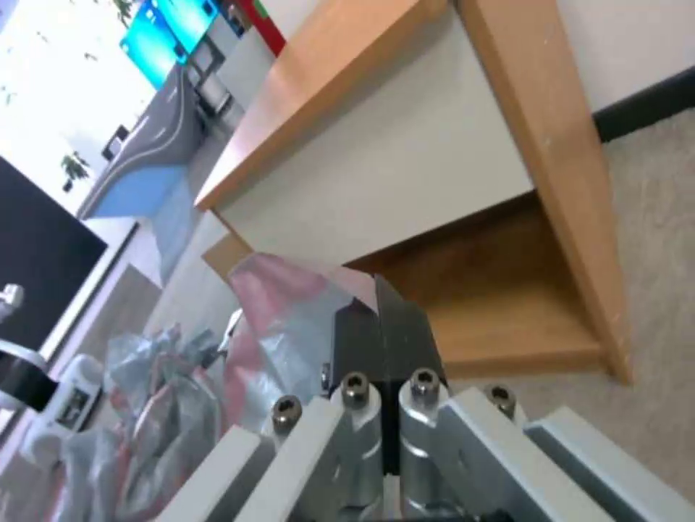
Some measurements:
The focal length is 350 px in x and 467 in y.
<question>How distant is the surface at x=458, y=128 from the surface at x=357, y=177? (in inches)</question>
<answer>4.5 in.</answer>
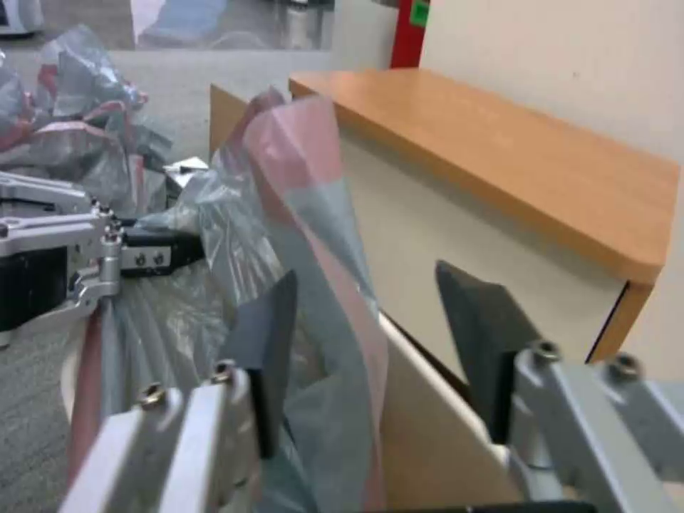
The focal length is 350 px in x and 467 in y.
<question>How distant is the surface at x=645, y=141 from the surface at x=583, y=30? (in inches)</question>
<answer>5.9 in.</answer>
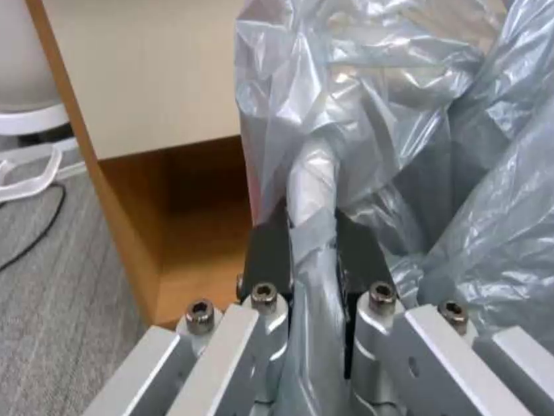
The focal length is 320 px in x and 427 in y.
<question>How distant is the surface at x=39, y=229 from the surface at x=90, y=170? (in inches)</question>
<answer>19.9 in.</answer>
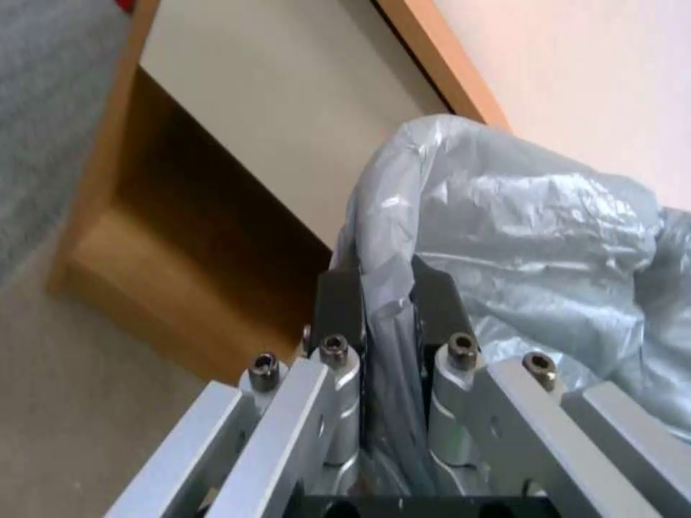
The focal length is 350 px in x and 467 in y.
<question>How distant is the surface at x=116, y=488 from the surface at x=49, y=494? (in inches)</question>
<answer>2.3 in.</answer>
